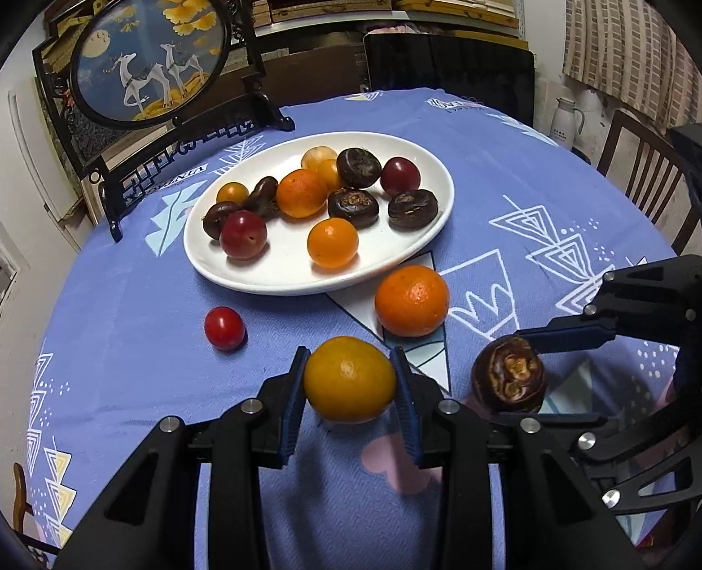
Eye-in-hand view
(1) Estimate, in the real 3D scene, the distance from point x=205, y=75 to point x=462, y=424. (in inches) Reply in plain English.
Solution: Roughly 22.6 inches in a straight line.
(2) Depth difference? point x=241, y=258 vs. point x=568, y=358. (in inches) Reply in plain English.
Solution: Estimated 2.7 inches.
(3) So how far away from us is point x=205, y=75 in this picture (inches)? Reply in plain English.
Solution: It's 13.2 inches away.
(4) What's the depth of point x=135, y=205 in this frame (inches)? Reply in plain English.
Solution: About 14.7 inches.
